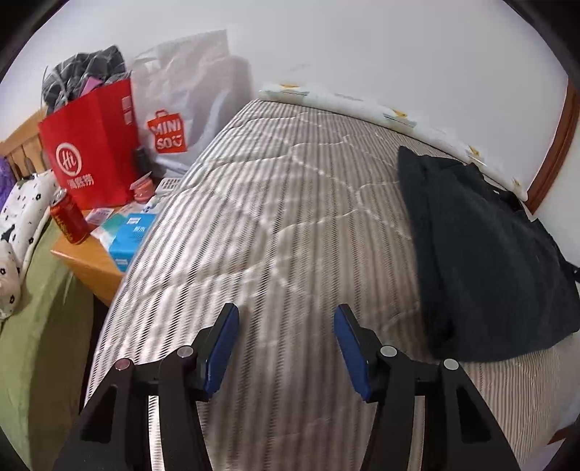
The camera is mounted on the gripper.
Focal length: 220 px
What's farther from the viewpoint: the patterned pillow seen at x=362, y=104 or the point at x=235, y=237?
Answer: The patterned pillow seen at x=362, y=104.
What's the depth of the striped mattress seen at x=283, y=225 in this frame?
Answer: 16.3cm.
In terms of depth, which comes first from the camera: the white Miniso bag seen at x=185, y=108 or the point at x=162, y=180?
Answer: The white Miniso bag seen at x=185, y=108.
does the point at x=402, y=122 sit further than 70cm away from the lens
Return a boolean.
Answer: False
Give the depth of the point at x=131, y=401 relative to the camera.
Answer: 4.6cm.
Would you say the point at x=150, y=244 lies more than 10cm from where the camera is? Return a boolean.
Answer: True
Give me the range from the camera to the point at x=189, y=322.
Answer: 10.9cm.
